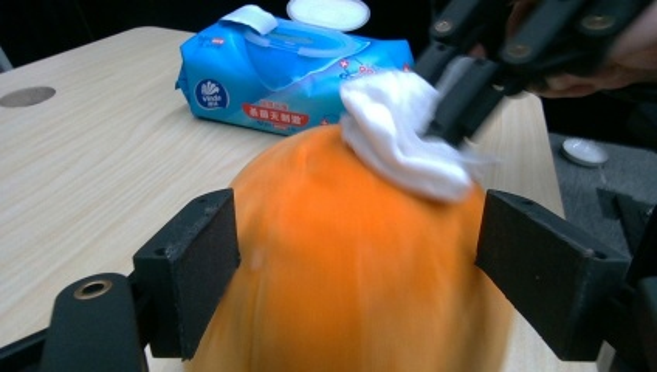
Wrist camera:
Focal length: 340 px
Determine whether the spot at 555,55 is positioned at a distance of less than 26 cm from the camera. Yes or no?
yes
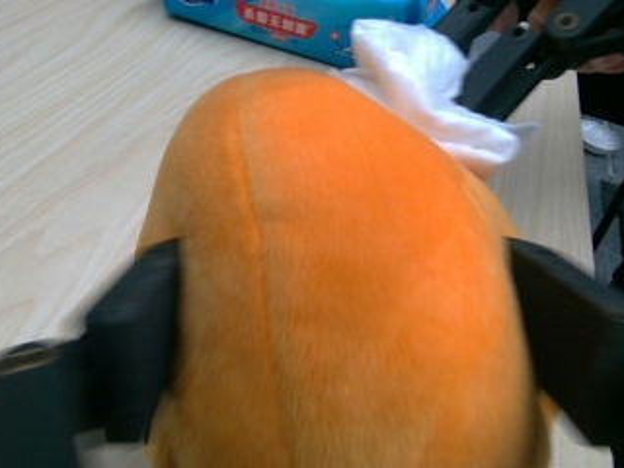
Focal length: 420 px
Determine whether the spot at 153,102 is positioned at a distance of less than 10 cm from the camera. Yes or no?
no
